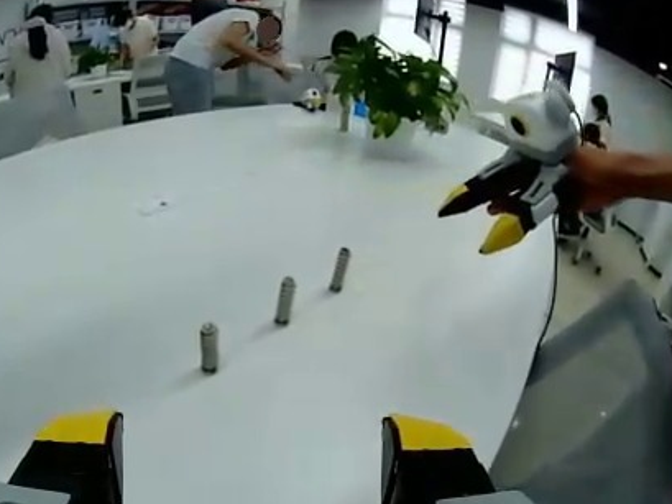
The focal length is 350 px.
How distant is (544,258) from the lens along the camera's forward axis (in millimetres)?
632

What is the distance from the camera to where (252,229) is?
0.50 meters

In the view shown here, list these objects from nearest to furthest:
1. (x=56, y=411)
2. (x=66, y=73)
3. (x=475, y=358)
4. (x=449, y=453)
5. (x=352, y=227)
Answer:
(x=449, y=453)
(x=56, y=411)
(x=475, y=358)
(x=352, y=227)
(x=66, y=73)

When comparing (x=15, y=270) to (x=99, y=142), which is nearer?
(x=15, y=270)

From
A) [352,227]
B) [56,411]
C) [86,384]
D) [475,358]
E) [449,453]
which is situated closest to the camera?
[449,453]

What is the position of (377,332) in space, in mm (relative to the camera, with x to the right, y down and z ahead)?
(47, 87, 375)

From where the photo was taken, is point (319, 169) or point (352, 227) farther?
point (319, 169)

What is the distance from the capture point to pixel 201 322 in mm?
333

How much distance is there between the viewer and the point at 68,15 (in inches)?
121.09

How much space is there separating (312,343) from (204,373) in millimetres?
112

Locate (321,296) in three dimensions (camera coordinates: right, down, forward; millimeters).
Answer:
(-17, 52, 407)

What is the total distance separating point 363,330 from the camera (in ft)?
1.23

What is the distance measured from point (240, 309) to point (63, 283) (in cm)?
22.6

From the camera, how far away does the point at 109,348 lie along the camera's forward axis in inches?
10.70

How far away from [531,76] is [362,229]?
5.73 m

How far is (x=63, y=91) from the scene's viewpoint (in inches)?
35.01

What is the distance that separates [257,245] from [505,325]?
14.27 inches

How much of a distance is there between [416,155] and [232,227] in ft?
2.41

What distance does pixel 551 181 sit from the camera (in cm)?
29.8

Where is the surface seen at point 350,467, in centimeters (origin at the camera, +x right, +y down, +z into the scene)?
(2.0, 16.9, 23.9)

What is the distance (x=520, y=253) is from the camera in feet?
2.04

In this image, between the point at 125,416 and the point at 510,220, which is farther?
the point at 510,220

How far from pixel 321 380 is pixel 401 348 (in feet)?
0.33
